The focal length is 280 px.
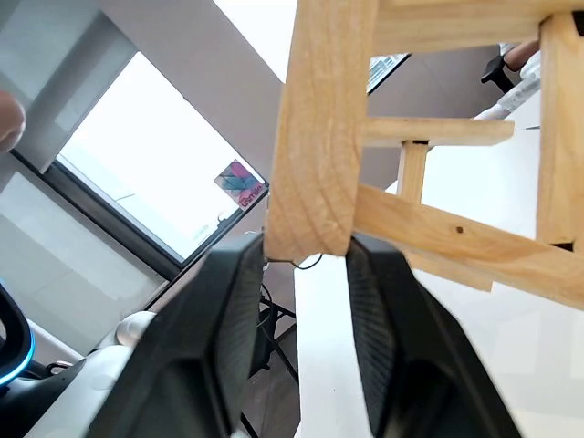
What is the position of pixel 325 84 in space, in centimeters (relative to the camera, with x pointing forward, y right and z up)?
(9.5, 0.9, 5.0)

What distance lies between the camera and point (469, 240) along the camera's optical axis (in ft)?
0.39

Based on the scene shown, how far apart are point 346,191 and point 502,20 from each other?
0.406 ft

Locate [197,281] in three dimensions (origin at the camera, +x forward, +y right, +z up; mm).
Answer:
(67, -24, -12)

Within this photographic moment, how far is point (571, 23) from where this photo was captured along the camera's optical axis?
121 mm

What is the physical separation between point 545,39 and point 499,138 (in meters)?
0.05

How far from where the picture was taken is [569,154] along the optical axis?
121mm

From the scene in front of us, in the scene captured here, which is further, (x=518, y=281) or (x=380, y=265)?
(x=518, y=281)

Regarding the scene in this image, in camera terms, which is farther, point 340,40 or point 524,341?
point 524,341

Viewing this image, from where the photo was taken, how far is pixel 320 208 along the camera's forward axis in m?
0.09

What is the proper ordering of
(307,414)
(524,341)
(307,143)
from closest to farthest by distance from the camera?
(307,143) < (524,341) < (307,414)

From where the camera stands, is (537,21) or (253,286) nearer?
(253,286)

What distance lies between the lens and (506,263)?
0.391ft

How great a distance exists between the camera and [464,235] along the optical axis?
0.395 ft

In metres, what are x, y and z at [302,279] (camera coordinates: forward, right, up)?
(0.876, 0.015, -0.154)

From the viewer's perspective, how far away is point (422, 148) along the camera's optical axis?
0.17m

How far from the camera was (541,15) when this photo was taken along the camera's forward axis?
0.12 metres

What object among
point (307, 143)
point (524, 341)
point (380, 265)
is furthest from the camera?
point (524, 341)

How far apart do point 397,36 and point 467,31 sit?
0.03 meters

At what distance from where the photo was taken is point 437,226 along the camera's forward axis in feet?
0.40

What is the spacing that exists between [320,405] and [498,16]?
503 millimetres

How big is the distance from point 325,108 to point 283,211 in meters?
0.04

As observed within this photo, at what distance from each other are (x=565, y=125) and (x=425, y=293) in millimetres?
120
